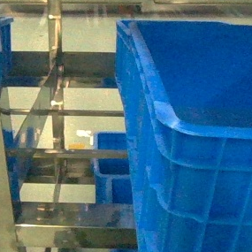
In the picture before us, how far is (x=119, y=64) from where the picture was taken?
0.703 metres

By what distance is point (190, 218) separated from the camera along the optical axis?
10.91 inches

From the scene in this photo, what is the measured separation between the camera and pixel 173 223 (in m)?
0.288

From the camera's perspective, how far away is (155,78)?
34.2cm

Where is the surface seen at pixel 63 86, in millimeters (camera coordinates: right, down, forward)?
(-191, -120, 1075)

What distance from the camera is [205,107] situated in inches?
27.26

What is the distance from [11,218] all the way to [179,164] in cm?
22.3

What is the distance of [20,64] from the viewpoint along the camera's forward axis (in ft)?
3.362

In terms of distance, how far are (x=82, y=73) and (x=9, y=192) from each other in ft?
2.398

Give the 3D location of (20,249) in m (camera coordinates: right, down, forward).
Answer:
(-0.129, 0.150, 0.428)

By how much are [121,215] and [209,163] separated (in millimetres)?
196

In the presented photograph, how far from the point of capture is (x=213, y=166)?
10.01 inches

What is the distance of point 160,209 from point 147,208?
2.0 centimetres

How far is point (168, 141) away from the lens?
0.268 m

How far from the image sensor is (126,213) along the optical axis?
42.6 cm

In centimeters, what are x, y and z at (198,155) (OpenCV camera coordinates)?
(4.9, 2.0, 25.5)

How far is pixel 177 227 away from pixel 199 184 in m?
0.045
